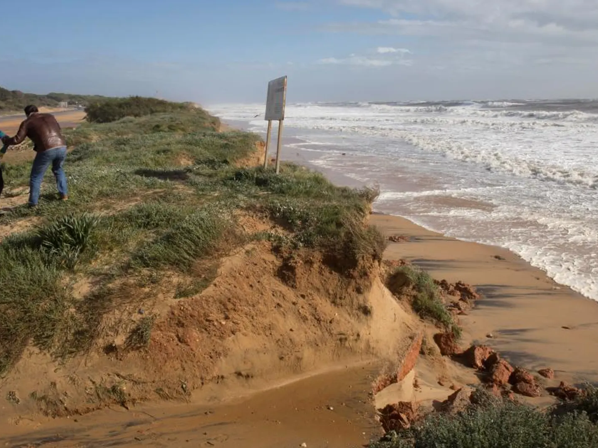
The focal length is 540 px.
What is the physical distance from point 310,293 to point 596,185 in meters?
11.6

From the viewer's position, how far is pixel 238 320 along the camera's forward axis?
5.16 m

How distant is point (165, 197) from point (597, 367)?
585 cm

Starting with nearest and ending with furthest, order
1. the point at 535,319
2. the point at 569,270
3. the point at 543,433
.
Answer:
1. the point at 543,433
2. the point at 535,319
3. the point at 569,270

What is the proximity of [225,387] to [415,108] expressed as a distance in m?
72.5

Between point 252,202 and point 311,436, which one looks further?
point 252,202

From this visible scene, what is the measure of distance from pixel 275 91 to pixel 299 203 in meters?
3.61

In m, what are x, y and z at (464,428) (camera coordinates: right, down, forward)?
(1.06, 1.32, 3.39)

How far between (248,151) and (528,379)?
35.8ft

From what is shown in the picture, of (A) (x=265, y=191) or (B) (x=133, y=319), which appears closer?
(B) (x=133, y=319)

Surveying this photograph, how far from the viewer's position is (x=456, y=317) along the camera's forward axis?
679cm

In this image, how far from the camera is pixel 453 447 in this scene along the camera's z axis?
126 inches

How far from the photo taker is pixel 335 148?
84.0 ft

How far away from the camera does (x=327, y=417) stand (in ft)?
14.7

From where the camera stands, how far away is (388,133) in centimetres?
3370

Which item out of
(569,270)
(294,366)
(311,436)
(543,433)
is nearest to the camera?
(543,433)

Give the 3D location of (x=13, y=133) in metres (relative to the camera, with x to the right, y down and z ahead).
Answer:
(-15.28, -4.89, 29.66)

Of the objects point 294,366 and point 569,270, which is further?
point 569,270

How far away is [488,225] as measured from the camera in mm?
10733

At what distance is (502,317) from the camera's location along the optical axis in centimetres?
682

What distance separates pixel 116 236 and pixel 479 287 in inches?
200

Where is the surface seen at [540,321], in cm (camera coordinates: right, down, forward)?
(306, 124, 662)

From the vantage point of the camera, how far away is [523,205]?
40.3ft
